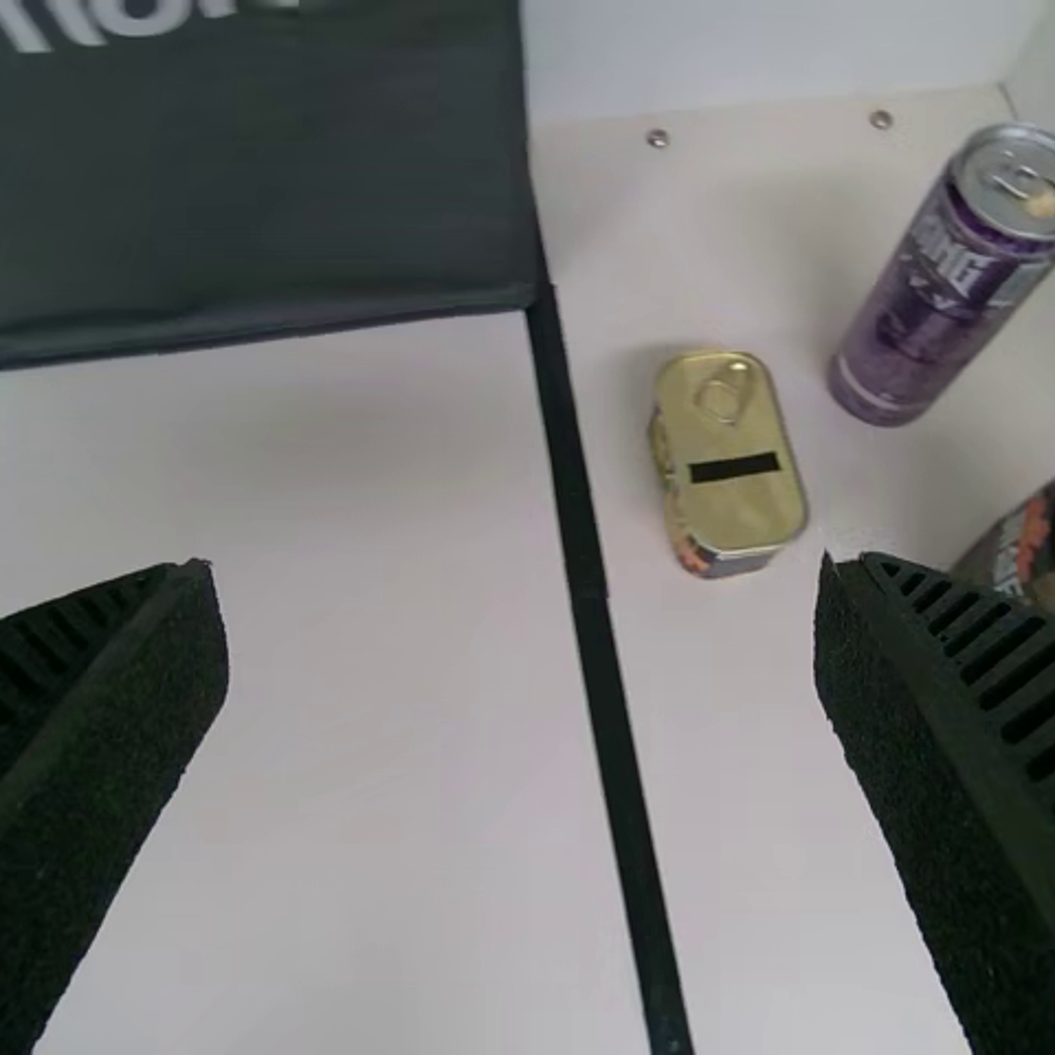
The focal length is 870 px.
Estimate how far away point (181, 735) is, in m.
0.103
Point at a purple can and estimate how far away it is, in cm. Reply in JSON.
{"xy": [1007, 207], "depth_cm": 32.1}
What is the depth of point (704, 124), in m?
0.524
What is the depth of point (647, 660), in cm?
40.8
